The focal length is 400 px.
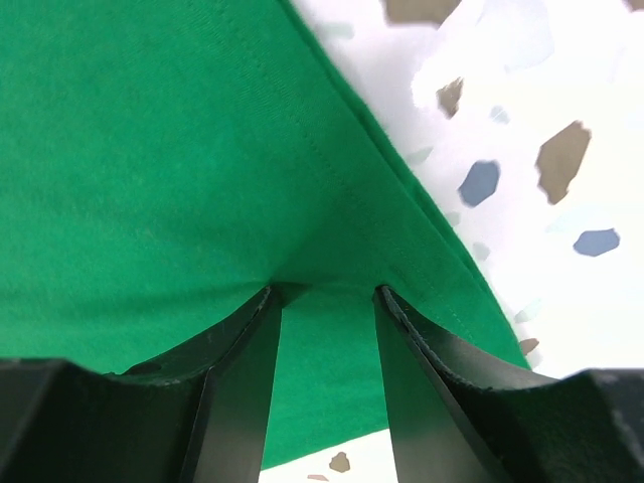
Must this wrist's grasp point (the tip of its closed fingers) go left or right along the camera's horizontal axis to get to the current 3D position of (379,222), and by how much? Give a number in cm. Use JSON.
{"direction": "right", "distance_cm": 1.8}

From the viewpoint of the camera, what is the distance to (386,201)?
0.129 meters

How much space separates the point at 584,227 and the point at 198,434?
137 millimetres

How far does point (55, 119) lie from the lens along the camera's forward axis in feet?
0.378

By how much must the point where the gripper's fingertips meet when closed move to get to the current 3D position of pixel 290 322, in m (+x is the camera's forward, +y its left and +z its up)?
(0.008, 0.014, -0.012)

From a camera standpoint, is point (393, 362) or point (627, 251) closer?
point (393, 362)

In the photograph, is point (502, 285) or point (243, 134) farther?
point (502, 285)

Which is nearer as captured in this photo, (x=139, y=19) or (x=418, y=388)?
(x=418, y=388)

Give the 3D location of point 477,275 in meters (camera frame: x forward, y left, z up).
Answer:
(0.146, -0.055, -0.010)

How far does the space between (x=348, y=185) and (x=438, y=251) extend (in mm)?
40

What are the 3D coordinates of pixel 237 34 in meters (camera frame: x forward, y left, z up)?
(0.104, 0.024, 0.057)

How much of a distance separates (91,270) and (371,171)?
0.353 ft

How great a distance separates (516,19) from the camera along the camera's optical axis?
0.103 metres

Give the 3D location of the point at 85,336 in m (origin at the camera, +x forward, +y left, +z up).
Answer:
(0.162, 0.101, -0.037)

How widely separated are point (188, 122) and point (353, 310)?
8.8cm

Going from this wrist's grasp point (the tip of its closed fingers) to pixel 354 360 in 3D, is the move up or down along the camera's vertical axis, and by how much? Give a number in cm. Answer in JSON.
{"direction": "down", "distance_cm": 3.0}

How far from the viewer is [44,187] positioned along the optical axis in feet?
0.415

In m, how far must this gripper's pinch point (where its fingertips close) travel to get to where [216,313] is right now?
0.044

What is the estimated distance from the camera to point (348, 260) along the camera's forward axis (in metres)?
0.142

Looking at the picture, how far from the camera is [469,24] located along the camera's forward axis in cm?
10.4

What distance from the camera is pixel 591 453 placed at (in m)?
0.033

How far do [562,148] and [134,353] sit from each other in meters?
0.179

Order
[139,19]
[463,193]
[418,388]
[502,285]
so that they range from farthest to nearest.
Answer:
[502,285] → [463,193] → [139,19] → [418,388]

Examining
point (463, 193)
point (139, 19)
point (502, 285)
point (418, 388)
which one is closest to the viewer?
point (418, 388)

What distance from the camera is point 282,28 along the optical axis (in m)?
0.104

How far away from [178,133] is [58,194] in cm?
4.8

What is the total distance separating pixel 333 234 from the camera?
5.36 inches
